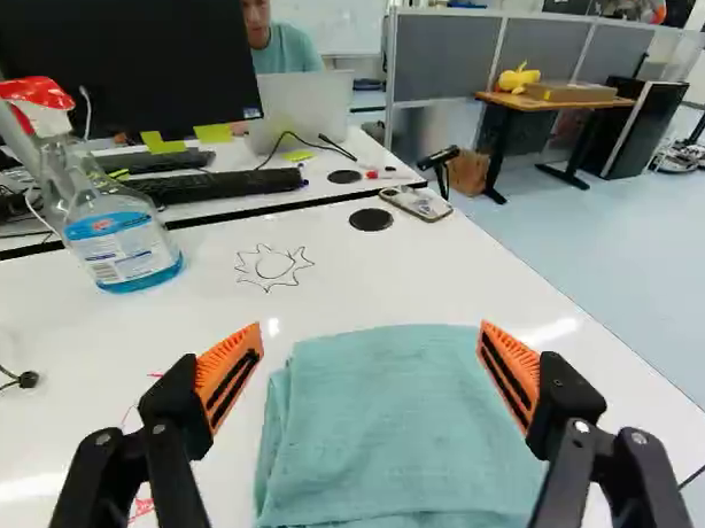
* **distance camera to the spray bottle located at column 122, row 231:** 36.7 centimetres
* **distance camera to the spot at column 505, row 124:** 194.4 centimetres
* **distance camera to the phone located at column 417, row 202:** 58.6 centimetres
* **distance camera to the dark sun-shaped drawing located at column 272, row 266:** 44.9 centimetres
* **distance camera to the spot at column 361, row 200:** 62.5 centimetres
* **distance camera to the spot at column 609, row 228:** 191.8 centimetres
